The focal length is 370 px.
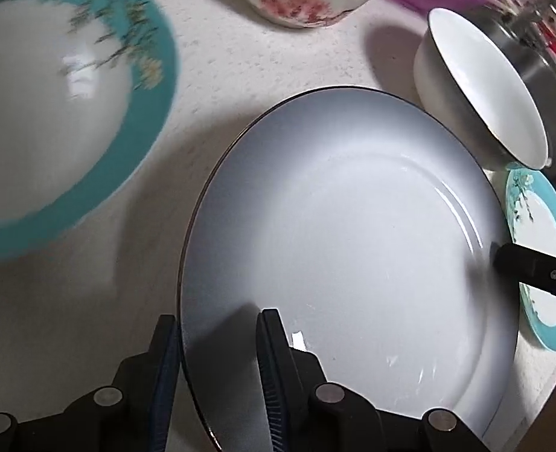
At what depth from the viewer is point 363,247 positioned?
172 millimetres

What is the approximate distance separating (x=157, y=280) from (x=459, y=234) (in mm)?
170

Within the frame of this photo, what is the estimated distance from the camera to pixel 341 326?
0.518 feet

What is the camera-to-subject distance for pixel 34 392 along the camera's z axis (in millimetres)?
134

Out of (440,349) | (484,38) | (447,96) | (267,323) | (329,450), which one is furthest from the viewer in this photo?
(484,38)

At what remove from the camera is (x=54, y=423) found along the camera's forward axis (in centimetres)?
6.2

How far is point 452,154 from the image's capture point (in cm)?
20.7

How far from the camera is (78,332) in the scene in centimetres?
15.1

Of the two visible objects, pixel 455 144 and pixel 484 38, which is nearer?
pixel 455 144

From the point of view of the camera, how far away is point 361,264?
16.9 cm

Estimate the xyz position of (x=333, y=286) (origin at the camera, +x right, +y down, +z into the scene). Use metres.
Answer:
(0.024, 0.026, 0.160)

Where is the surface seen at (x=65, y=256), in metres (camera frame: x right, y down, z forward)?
(-0.101, 0.014, 0.159)

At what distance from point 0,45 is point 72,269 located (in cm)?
16.2

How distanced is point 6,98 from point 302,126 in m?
0.168

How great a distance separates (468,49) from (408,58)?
9.0 centimetres

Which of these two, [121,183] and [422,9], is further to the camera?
[422,9]

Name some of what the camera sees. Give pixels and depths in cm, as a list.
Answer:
- grey-white plate [352, 277]: 16.5 cm
- small teal plate [541, 220]: 34.3 cm
- large white bowl [482, 84]: 35.5 cm
- teal-rimmed deep plate [2, 114]: 16.4 cm

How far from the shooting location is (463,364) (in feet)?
0.597
